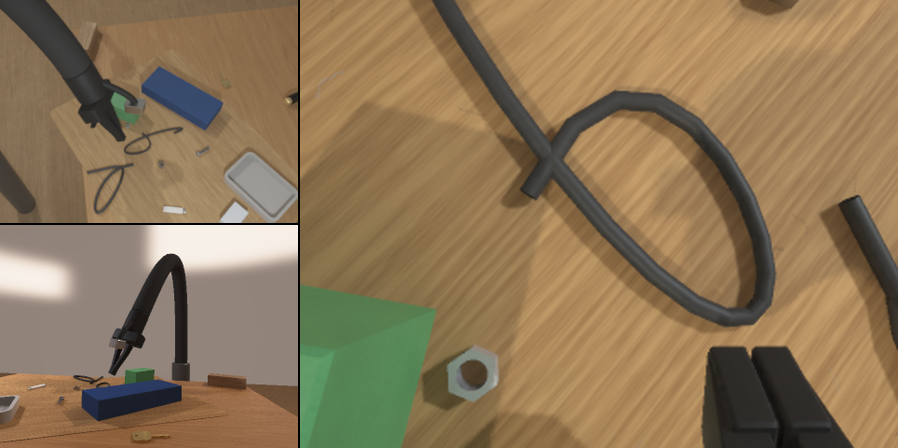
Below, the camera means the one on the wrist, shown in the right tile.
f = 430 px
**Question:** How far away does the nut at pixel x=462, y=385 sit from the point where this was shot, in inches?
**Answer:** ~3.8 in.

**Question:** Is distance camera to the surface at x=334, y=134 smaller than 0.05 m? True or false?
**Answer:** False.

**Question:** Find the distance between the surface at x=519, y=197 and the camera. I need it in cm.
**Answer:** ~10.4 cm.

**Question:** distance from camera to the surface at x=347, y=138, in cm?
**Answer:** ~10.1 cm.

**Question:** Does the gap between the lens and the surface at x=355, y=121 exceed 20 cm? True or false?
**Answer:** False.

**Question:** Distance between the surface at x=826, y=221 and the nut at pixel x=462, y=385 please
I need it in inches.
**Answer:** ~3.9 in.

